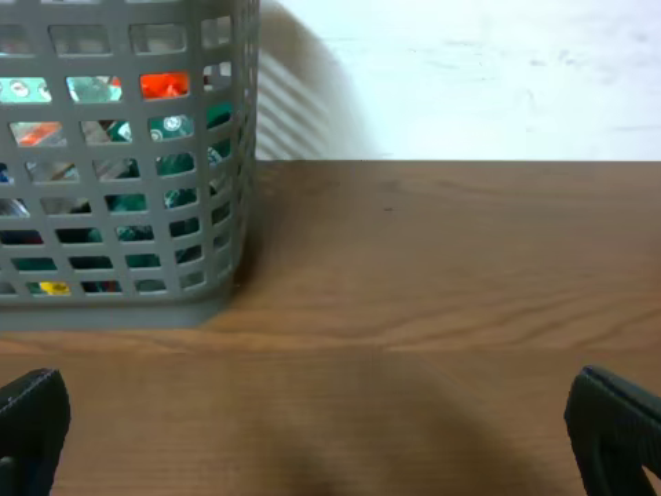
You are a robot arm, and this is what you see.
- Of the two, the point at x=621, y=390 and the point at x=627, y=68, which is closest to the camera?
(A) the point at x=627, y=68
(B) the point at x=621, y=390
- (B) the point at x=621, y=390
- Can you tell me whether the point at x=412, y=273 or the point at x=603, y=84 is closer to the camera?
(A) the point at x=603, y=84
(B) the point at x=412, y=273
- (B) the point at x=412, y=273
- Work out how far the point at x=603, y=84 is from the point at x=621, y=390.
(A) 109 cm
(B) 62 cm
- (B) 62 cm
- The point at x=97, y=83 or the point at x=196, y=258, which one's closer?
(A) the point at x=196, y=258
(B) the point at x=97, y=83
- (B) the point at x=97, y=83
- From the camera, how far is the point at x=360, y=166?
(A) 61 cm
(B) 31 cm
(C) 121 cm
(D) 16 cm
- (A) 61 cm
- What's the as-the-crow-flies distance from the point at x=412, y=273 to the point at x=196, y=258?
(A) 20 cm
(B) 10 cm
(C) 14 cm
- (A) 20 cm
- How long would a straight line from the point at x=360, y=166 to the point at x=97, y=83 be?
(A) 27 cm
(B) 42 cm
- (B) 42 cm
